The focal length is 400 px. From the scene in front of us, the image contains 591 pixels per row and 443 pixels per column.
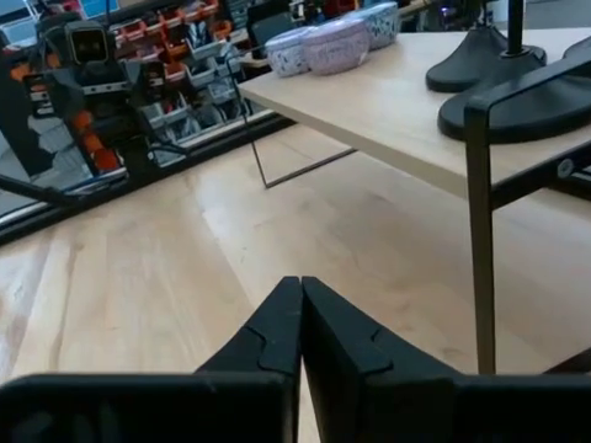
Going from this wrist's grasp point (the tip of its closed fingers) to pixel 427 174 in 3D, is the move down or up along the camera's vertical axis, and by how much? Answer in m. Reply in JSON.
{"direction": "up", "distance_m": 0.041}

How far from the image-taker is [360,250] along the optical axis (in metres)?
0.39

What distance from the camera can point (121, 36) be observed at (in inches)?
85.23

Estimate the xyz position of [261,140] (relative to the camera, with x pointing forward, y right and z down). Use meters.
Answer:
(0.758, -0.066, -0.153)

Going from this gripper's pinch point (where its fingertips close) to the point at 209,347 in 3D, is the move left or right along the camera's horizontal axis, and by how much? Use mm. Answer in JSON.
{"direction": "left", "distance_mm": 72}

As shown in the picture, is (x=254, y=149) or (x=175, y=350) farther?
(x=254, y=149)

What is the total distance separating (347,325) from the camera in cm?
7.6

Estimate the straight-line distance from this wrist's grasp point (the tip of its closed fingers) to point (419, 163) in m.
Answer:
0.11

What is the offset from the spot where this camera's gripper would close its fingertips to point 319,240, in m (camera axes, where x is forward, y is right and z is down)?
(0.312, 0.023, 0.001)

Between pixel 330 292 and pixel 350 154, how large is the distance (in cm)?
51.6

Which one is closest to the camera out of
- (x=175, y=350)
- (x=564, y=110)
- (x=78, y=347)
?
(x=564, y=110)

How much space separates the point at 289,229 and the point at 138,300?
7.20 inches

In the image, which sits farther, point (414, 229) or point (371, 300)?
point (414, 229)

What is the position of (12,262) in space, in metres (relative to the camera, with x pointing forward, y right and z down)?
(0.582, -0.442, 0.065)

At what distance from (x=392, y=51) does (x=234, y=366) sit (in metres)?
0.41

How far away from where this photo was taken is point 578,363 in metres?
0.24

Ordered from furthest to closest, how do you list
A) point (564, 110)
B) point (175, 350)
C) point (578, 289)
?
1. point (175, 350)
2. point (578, 289)
3. point (564, 110)

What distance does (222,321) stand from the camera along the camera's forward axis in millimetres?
350

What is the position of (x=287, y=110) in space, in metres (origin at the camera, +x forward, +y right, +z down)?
(0.347, -0.008, -0.097)

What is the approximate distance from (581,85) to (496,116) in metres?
0.04

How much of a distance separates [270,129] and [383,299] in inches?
21.00

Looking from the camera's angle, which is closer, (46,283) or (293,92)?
(293,92)

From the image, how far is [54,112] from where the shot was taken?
19.06 inches

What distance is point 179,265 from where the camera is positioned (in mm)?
452

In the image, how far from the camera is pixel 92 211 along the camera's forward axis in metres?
0.69

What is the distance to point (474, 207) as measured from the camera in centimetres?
16.5

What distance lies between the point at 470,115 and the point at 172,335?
0.30 meters
